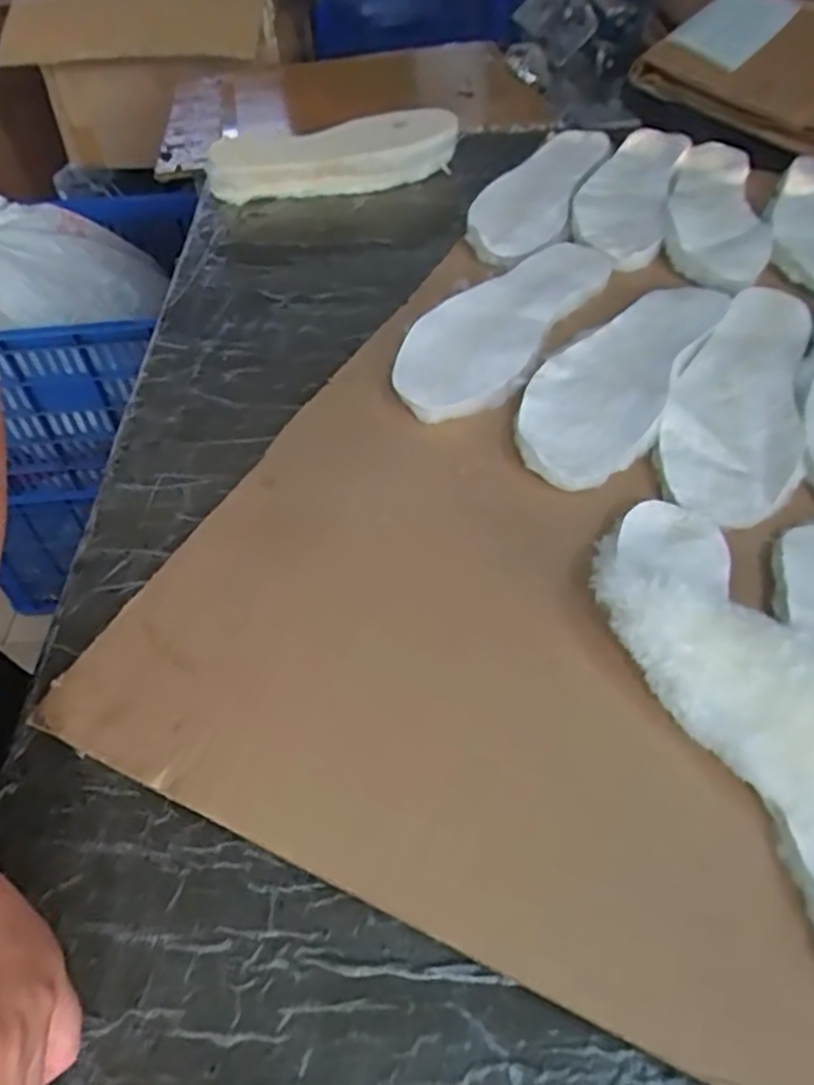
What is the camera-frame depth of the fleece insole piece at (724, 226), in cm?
66.3
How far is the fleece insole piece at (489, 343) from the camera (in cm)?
55.7
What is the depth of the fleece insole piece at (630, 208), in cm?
68.8
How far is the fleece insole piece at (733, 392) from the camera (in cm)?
49.2
